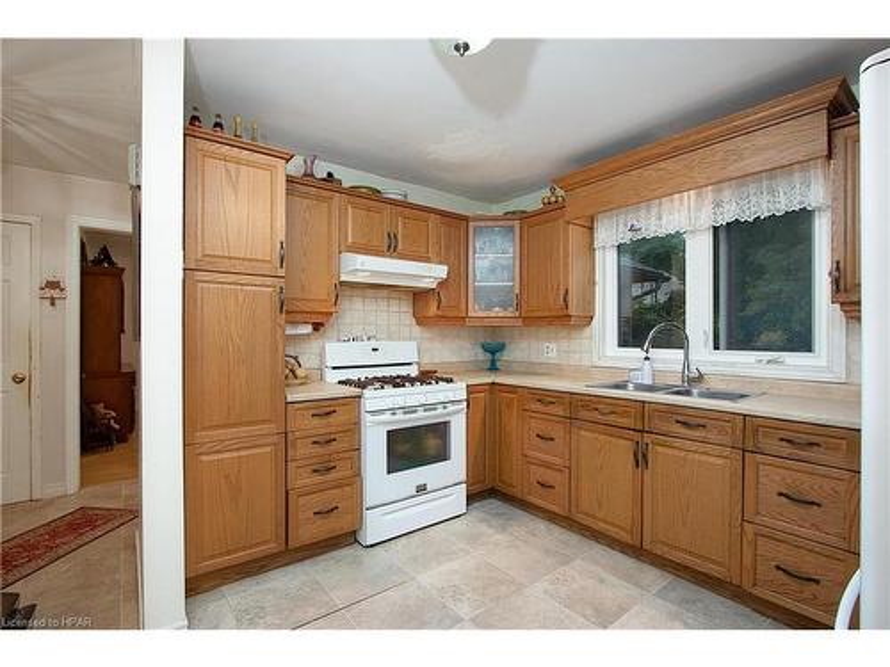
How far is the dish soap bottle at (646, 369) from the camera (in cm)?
273.2
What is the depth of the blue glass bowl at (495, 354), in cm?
380.6
